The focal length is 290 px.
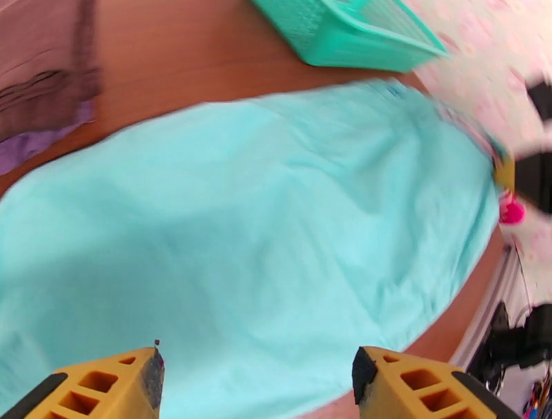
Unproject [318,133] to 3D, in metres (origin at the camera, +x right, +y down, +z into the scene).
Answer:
(0.052, -0.080, 0.266)

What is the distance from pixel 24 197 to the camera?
0.499ft

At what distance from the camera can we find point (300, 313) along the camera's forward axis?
204 millimetres

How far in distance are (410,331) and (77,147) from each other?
334mm

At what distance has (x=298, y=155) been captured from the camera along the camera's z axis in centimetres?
24.3

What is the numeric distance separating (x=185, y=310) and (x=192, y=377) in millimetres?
47

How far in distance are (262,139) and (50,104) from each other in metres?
0.17

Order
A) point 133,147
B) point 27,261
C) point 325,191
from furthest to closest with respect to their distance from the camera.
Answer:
point 325,191
point 133,147
point 27,261

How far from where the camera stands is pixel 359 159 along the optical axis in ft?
0.88

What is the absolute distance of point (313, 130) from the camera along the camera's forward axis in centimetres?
26.6

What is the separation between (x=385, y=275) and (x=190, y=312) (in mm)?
169

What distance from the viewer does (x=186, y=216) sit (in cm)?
19.6

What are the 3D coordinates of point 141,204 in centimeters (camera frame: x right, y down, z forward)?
(-8.3, -0.9, 18.6)

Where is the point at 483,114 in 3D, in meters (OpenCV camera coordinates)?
(0.479, -0.226, 0.455)

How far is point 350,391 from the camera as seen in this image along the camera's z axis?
206 mm

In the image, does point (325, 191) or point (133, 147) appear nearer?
point (133, 147)

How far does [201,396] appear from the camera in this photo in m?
0.16

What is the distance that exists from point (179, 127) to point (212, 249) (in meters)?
0.10

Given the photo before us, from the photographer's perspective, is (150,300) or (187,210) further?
(187,210)

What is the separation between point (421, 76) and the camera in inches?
21.49

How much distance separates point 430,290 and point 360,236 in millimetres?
100

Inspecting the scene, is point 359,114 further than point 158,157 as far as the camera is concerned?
Yes

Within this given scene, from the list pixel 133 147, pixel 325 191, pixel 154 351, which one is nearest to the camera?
pixel 154 351
